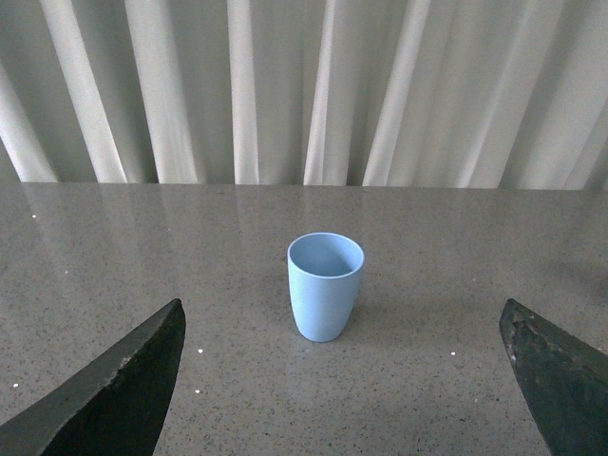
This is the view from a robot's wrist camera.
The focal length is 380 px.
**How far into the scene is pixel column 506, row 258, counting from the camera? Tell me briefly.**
22.0 inches from the camera.

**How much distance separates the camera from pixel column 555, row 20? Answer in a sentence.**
That's 23.0 inches.

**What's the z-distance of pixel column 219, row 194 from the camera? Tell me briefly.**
About 28.0 inches.

